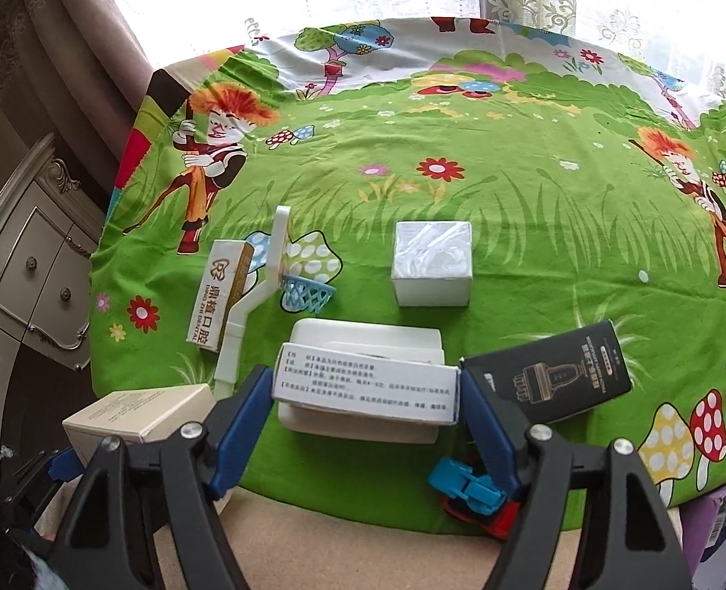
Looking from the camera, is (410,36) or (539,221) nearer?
(539,221)

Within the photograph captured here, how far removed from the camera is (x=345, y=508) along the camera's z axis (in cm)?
13.6

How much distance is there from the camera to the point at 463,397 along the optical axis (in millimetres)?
107

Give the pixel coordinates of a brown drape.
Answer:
(77, 50)

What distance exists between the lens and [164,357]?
20.5 cm

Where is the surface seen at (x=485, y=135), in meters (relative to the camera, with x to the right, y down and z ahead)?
(0.121, -0.156, 0.259)

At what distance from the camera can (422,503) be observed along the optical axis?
13.0 centimetres

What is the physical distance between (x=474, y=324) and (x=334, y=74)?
17.14 inches

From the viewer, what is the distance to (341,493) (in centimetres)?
14.1

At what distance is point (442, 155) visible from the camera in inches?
9.92

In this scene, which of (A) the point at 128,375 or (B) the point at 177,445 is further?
(A) the point at 128,375

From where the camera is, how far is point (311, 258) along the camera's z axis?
0.22 meters

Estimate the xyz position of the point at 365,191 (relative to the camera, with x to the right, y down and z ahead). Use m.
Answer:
(0.002, -0.085, 0.244)

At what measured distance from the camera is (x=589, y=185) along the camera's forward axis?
0.674 feet

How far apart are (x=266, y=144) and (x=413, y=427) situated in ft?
1.11

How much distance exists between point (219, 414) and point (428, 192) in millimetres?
212

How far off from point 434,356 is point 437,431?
3.9 centimetres

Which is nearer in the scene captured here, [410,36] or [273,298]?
[273,298]
